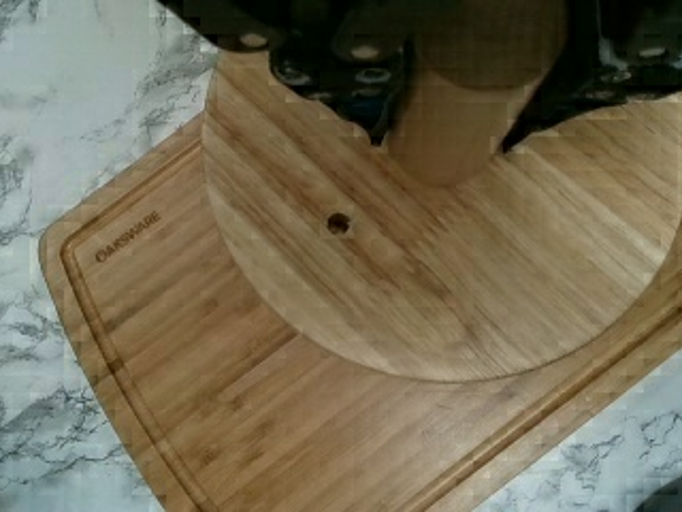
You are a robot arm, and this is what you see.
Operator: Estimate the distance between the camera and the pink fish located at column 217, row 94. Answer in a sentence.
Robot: I'd need a view that shows the pink fish, and this one doesn't.
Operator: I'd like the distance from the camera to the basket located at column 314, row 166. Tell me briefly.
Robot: I can't find the basket in this picture.
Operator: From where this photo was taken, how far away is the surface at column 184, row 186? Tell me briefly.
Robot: It's about 42.4 centimetres away.
